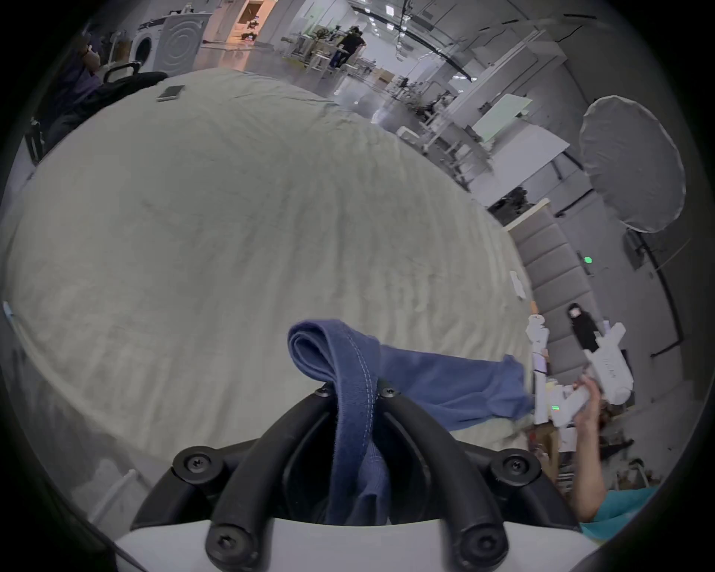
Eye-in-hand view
(1) Range to the surface at <406, 213>?
Solution: 49.7cm
(2) Range to the surface at <263, 321>?
Solution: 22.3cm
(3) Range to the surface at <410, 291>?
Solution: 37.6cm
(4) Range to the surface at <509, 245>?
Solution: 106.4cm
(5) Range to the surface at <455, 432>?
Solution: 29.2cm
